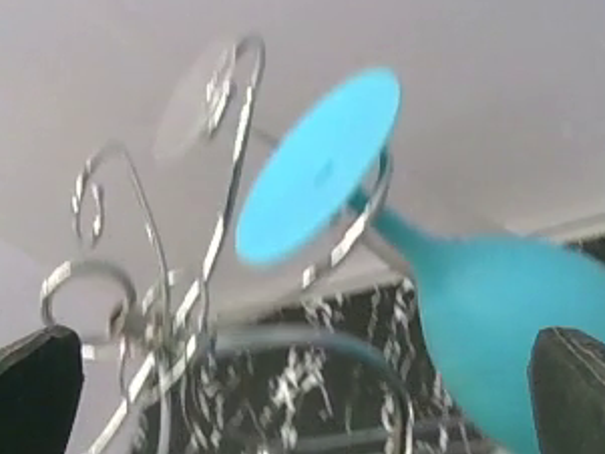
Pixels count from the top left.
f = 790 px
depth at the spot at 579,101 (centimetres): 51.3
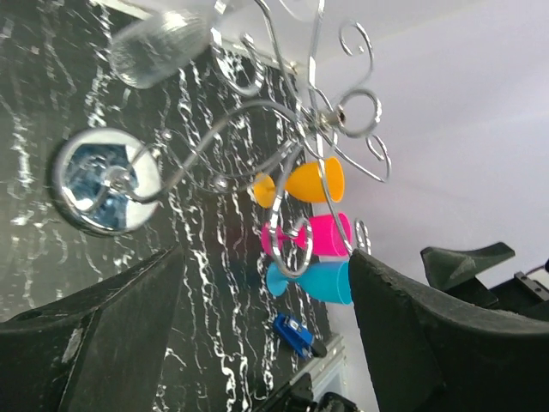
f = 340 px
depth at the spot at 163,154 (centimetres): 52.4
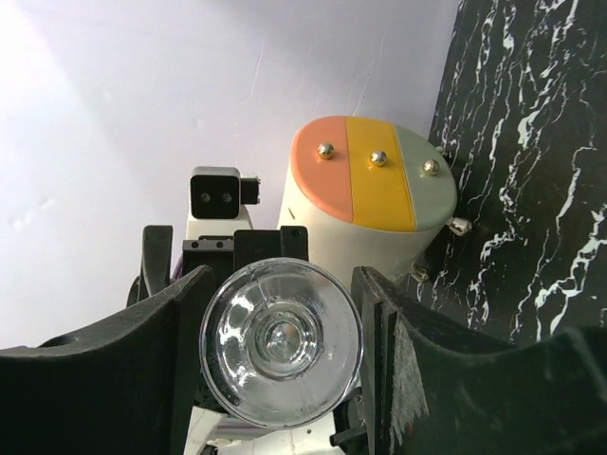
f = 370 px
depth at the spot at 74,172 (centimetres): 66.3
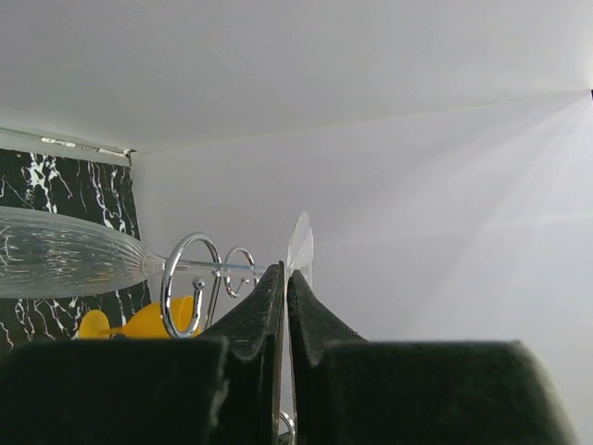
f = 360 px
depth at the spot at 243,17 (centimetres): 31.8
